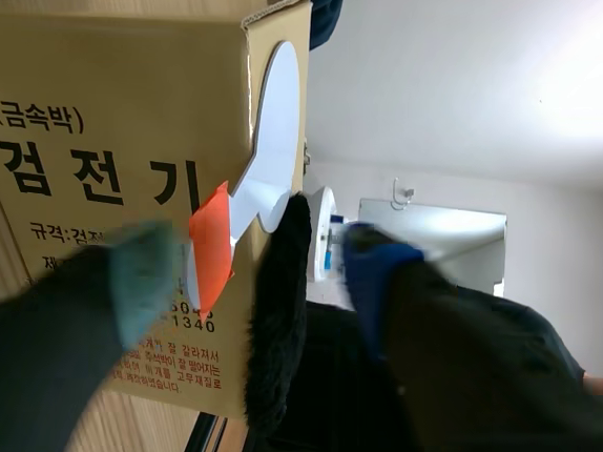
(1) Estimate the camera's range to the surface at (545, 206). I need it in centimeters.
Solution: About 236.2 centimeters
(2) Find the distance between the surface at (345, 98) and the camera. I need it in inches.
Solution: About 72.6 inches
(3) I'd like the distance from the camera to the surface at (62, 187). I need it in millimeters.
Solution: About 136 millimeters
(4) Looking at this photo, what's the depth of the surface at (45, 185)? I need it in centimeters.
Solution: About 13.8 centimeters
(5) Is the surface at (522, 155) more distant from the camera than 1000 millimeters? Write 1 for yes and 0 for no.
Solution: 1
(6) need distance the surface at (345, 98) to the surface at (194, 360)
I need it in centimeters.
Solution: About 180.3 centimeters
